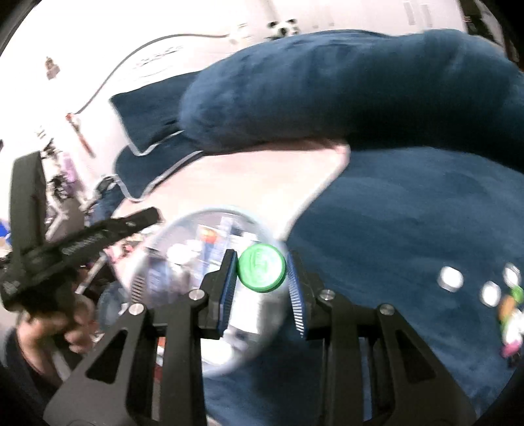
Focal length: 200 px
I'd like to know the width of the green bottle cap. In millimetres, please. 29 mm.
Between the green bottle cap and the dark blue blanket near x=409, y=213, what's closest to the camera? The green bottle cap.
